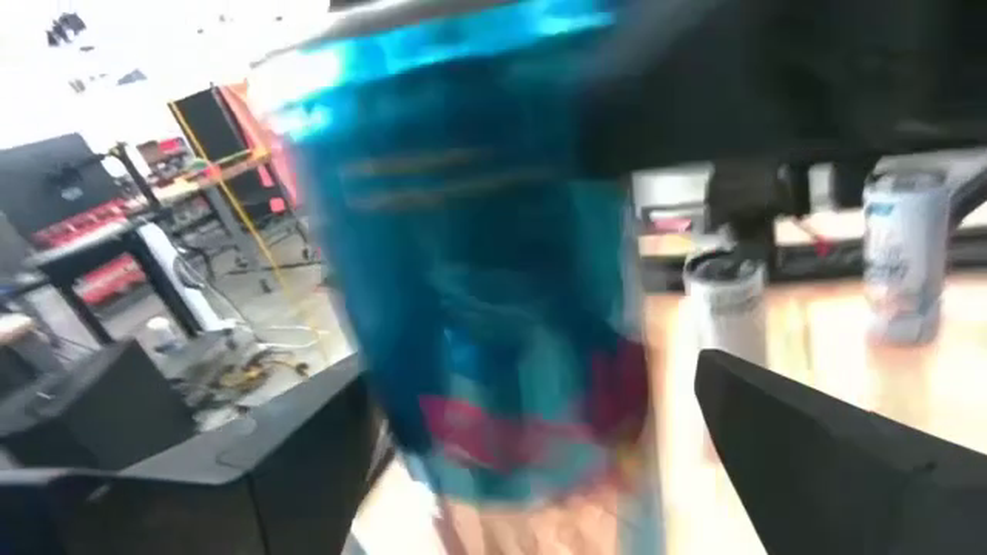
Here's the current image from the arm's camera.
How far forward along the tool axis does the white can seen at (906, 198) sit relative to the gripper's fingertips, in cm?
31.0 cm
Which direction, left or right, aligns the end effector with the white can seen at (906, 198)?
right
